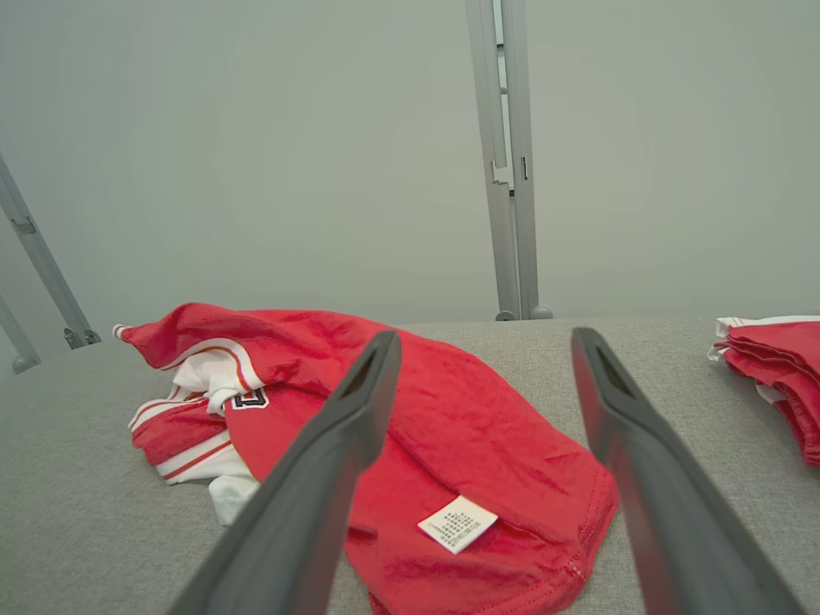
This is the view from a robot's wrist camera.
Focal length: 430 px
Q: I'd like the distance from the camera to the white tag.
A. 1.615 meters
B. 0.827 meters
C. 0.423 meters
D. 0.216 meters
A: D
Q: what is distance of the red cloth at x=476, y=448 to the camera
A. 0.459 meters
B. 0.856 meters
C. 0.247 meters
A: C
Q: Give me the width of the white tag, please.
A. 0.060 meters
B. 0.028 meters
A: B
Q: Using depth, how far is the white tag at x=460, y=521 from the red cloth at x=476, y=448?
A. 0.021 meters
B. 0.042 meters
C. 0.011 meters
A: B
